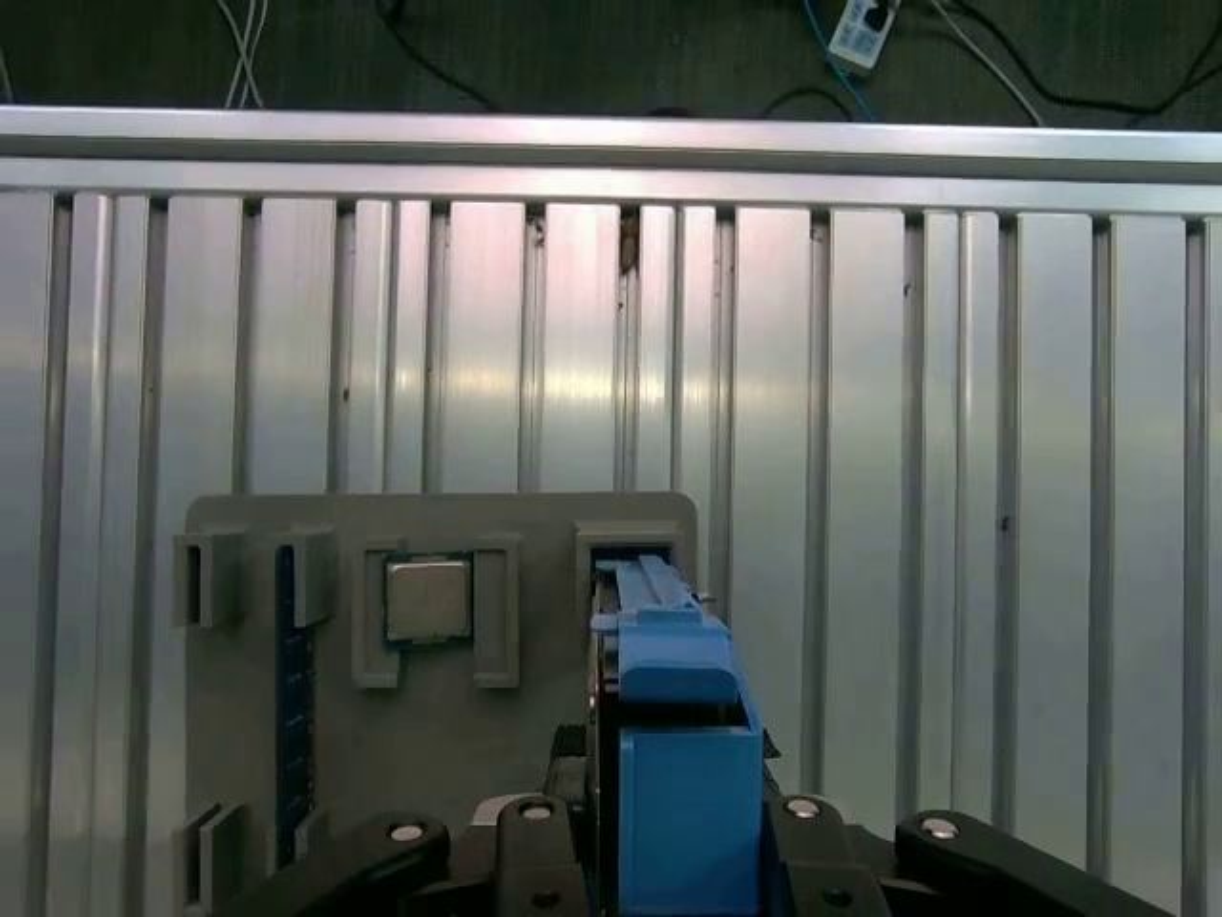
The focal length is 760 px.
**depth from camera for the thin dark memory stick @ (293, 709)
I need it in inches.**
Approx. 11.3in

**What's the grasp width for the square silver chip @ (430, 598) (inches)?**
Approx. 1.3in

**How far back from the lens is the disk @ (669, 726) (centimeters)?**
Approx. 11.6cm

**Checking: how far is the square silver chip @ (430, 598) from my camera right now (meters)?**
Approx. 0.296m

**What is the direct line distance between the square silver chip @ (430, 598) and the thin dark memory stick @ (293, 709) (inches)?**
Approx. 2.6in

